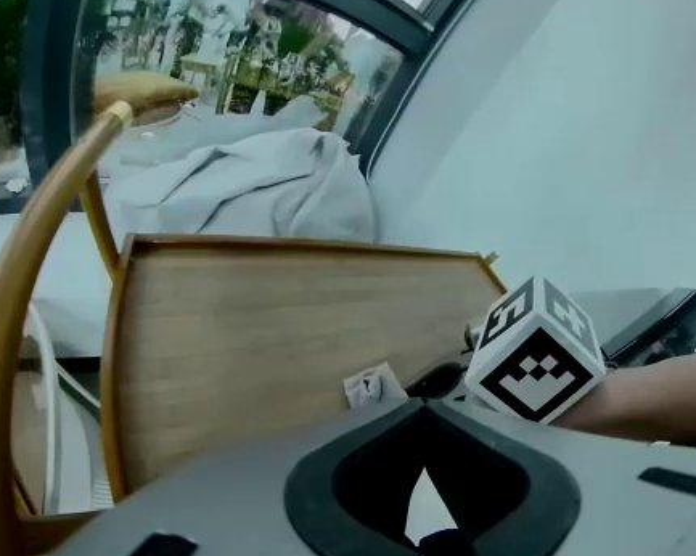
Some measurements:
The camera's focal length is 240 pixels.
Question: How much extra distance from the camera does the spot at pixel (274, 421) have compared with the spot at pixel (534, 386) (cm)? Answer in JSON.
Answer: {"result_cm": 9.5}

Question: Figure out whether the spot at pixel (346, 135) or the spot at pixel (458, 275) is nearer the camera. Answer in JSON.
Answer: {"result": "spot at pixel (458, 275)"}

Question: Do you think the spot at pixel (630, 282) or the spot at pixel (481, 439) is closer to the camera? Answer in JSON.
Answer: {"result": "spot at pixel (481, 439)"}

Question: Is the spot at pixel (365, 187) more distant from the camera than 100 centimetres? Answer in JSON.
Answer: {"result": false}

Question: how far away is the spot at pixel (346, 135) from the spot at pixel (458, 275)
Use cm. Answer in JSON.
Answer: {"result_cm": 68.6}

